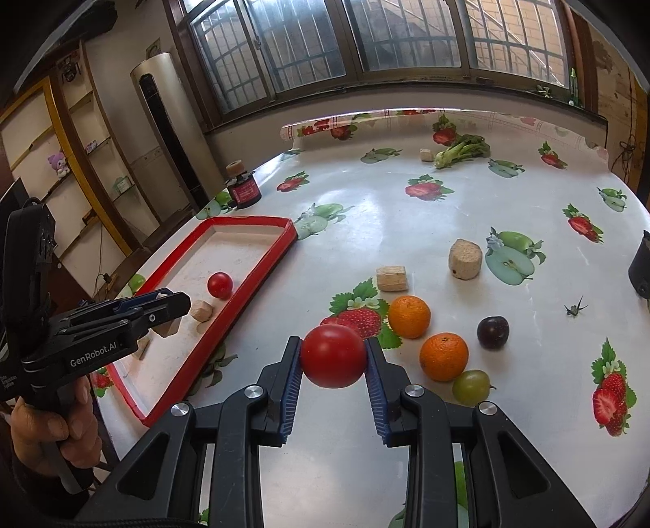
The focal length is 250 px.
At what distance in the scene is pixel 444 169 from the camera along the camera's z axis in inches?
15.02

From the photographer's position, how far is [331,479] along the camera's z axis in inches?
5.24

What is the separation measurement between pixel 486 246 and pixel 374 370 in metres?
0.228

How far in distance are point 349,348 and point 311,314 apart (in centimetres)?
14.1

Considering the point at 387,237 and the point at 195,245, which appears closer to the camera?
the point at 387,237

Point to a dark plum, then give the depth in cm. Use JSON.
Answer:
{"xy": [492, 332], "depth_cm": 15.8}

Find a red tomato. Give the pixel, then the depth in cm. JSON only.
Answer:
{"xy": [333, 356], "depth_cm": 9.8}

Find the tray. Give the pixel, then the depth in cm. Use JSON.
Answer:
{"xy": [260, 264], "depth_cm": 26.9}

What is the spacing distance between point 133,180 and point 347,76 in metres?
1.721

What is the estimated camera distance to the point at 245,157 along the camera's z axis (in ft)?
5.821

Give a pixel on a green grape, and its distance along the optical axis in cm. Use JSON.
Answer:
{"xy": [471, 387], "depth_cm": 13.7}

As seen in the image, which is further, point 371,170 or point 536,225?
point 371,170

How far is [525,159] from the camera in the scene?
0.364 metres

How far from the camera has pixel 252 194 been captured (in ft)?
1.480

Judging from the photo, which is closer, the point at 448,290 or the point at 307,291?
the point at 448,290

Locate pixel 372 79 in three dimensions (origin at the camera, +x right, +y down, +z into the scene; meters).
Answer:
(0.228, -1.126, 1.058)

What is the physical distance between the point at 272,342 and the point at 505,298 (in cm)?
22.5

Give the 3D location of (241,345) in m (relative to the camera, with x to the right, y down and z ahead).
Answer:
(-0.090, 0.065, 0.232)

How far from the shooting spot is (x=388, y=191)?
365mm

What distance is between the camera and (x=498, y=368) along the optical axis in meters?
0.154

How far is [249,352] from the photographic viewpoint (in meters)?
0.225
